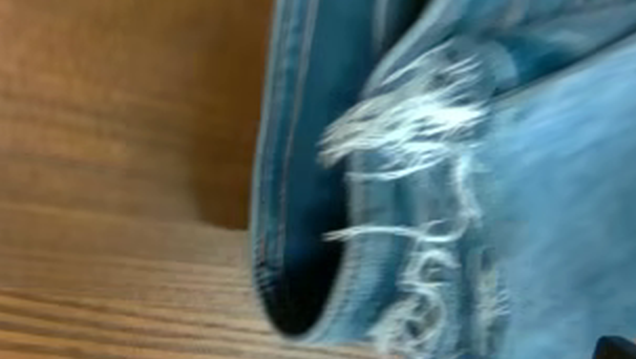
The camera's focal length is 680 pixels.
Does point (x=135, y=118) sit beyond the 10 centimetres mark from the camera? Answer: Yes
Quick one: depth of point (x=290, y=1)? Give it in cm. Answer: 17.9 centimetres
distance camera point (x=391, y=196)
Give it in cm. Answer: 21.3 centimetres
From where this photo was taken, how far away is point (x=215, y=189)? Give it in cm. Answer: 19.8 centimetres
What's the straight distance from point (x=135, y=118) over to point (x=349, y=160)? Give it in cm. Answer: 6.4 centimetres
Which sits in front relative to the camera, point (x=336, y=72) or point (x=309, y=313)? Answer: Point (x=336, y=72)
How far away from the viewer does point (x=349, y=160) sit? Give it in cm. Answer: 20.3 centimetres
